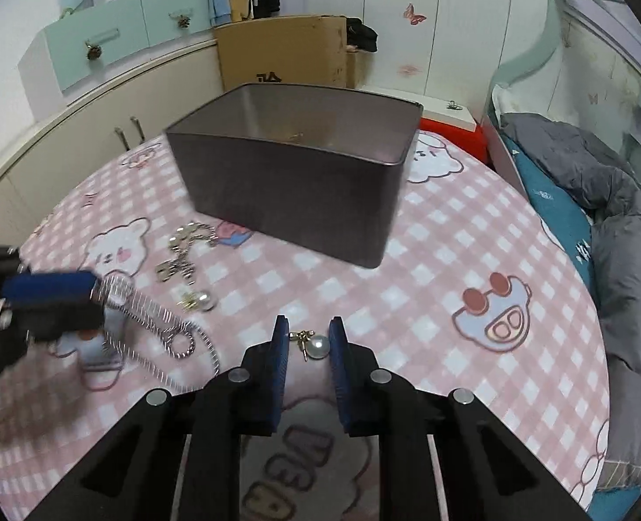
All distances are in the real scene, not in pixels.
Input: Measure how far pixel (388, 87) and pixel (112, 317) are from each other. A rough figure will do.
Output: It comes to 1.68 m.
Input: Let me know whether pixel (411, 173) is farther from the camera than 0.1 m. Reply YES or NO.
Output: YES
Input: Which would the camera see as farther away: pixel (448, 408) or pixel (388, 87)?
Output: Pixel (388, 87) is more distant.
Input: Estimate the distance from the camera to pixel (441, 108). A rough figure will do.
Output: Its depth is about 1.15 m.
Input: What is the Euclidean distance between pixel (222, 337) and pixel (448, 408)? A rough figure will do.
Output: Approximately 0.11 m.
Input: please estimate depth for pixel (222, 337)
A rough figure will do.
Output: It's 0.13 m away.
